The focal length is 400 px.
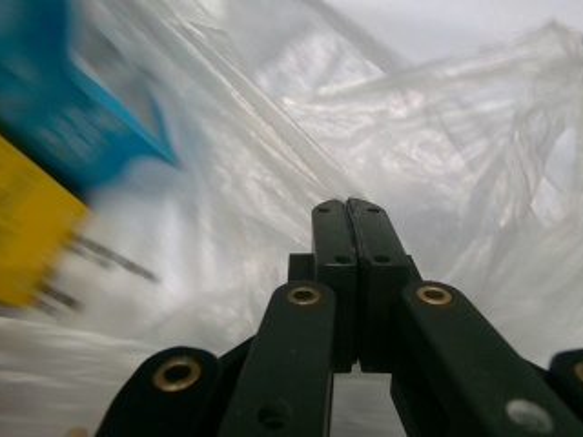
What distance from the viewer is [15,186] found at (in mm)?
121

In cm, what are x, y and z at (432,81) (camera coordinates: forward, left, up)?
(17.6, -6.4, 6.2)

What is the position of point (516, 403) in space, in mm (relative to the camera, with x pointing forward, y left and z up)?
(48, -28, -23)

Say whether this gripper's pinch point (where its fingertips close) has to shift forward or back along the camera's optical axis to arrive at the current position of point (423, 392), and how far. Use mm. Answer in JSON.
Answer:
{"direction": "back", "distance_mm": 46}

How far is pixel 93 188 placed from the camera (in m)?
0.15

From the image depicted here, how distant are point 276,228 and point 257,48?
3.90 inches

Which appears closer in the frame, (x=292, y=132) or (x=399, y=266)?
(x=399, y=266)

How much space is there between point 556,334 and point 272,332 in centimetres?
9.1

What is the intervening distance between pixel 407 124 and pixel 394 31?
58 mm

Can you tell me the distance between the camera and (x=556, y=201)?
0.458ft

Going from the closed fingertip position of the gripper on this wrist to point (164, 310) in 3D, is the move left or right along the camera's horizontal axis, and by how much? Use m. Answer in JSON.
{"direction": "left", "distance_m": 0.055}

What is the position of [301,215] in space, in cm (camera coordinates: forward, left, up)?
(14.3, -0.4, 0.1)

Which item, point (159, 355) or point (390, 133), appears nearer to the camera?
point (159, 355)

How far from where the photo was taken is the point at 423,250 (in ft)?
0.42

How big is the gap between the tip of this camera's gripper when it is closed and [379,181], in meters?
0.05

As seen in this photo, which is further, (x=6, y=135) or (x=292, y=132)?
(x=292, y=132)

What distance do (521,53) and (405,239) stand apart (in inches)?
4.68

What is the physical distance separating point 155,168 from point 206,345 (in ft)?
0.26

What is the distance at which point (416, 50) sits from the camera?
0.608 feet

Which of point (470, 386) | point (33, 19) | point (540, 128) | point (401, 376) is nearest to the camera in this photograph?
point (470, 386)

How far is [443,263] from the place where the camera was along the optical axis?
0.12 m

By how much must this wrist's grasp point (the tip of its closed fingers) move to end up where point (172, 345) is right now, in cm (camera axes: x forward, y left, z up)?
(0.4, 4.9, -2.8)

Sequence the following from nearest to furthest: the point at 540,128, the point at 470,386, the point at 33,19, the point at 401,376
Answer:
the point at 470,386 < the point at 401,376 < the point at 33,19 < the point at 540,128

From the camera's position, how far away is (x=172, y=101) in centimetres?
16.8

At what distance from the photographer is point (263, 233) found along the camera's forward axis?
13.8cm

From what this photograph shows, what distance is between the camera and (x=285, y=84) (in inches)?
7.05
